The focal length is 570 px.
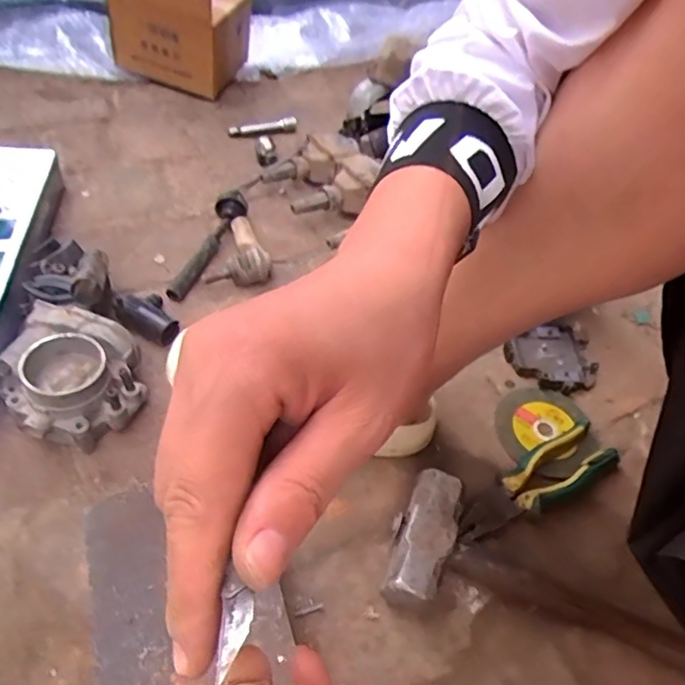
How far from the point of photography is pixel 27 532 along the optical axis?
44.3 cm

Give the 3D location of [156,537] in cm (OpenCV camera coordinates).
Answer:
(-12.9, 13.5, 39.6)

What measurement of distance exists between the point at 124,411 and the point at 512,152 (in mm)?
374

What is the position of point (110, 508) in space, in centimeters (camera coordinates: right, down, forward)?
(-16.4, 11.8, 40.4)

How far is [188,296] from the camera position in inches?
24.86

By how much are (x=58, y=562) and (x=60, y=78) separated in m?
0.73

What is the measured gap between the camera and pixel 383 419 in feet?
0.59

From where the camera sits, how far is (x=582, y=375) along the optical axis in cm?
63.2

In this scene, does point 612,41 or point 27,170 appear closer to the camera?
point 612,41

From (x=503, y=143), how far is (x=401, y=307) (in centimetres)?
14.5

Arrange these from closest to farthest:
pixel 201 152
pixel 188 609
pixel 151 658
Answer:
pixel 188 609 → pixel 151 658 → pixel 201 152

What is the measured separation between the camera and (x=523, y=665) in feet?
1.45

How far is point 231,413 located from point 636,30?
0.761 feet

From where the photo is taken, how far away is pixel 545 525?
1.715 feet

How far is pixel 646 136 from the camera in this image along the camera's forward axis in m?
0.25

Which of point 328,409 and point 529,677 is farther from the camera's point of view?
point 529,677

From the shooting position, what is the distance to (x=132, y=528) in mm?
398

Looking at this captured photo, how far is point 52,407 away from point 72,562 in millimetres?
122

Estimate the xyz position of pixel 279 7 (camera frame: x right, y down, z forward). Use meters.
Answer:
(-0.121, -0.644, 1.097)

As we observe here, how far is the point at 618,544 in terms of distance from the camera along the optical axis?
1.730ft

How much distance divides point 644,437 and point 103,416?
21.21 inches

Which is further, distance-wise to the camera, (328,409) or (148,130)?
(148,130)

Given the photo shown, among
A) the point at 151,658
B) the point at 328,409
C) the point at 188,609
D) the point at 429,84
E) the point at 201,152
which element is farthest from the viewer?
the point at 201,152
